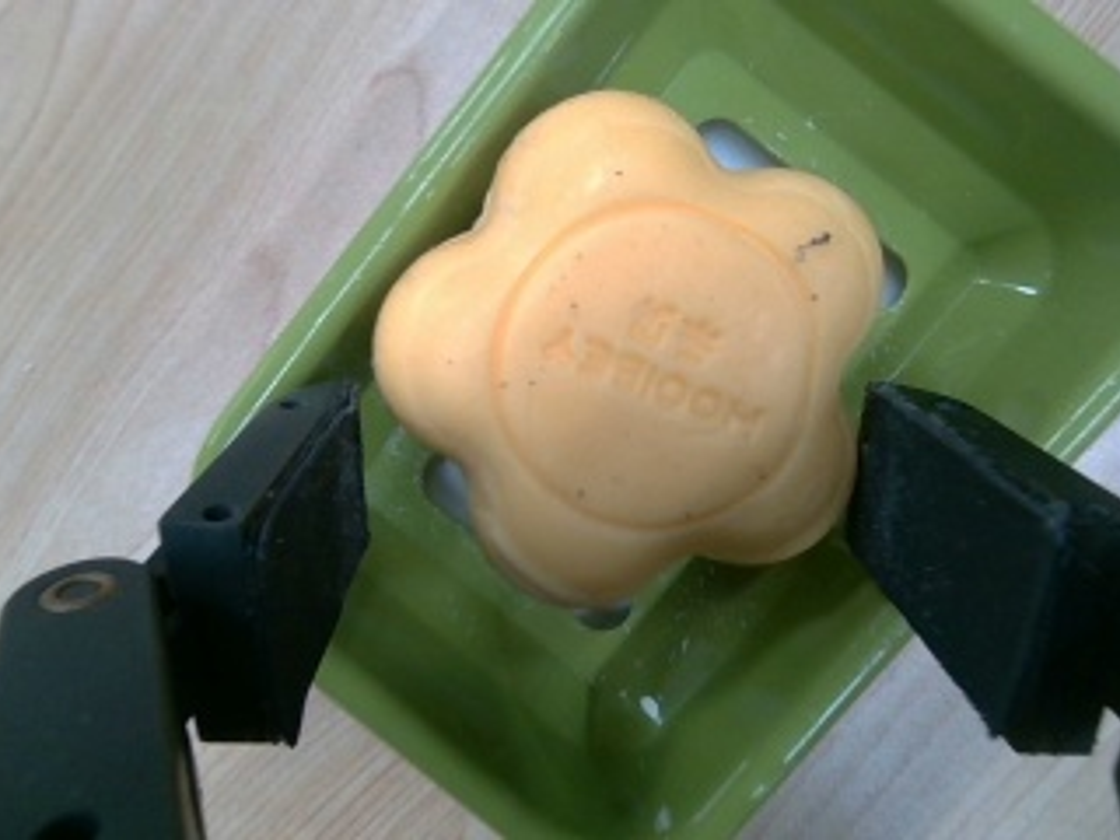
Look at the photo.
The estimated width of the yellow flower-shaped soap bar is 5.4 cm.
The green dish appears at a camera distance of 10.7 cm.
